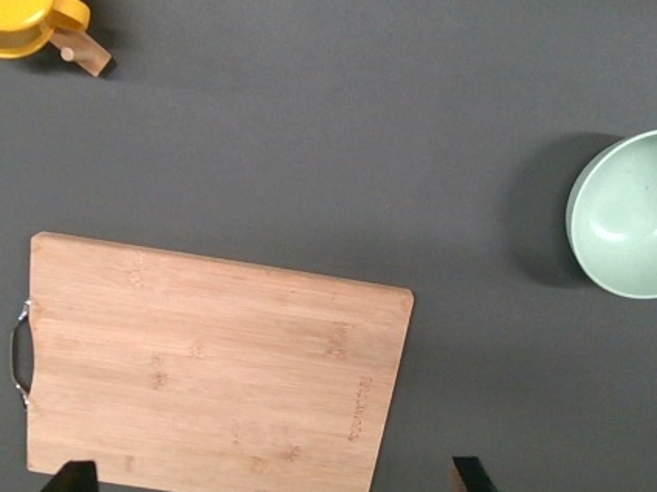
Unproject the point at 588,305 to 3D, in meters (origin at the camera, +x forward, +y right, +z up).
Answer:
(0.547, 0.235, -0.054)

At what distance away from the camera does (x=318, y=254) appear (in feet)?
1.73

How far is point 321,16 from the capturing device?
0.48 meters

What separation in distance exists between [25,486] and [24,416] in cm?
8.0

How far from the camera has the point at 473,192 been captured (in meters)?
0.52

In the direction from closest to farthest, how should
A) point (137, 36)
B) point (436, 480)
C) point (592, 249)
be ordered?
point (137, 36) → point (592, 249) → point (436, 480)

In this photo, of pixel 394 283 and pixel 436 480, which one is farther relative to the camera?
pixel 436 480

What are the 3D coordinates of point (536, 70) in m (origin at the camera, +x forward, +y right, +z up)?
(0.493, 0.168, 0.142)

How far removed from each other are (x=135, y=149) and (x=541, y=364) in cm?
41.2

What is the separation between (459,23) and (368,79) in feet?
0.27

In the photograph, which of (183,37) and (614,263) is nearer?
(183,37)

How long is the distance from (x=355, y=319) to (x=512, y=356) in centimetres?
15.4

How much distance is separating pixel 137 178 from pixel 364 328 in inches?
9.26

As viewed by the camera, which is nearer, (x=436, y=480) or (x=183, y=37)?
(x=183, y=37)

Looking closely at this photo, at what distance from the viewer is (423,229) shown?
0.52m

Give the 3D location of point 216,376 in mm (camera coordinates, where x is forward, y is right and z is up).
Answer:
(541, -103, -120)

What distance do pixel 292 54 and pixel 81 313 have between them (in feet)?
0.94

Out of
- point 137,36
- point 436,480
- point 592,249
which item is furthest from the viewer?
point 436,480

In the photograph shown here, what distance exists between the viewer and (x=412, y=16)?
48.0 cm

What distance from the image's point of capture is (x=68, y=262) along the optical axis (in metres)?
0.51

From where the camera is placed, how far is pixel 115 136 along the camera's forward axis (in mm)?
496

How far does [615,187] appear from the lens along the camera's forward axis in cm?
51.3

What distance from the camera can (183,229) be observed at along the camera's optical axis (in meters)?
0.52
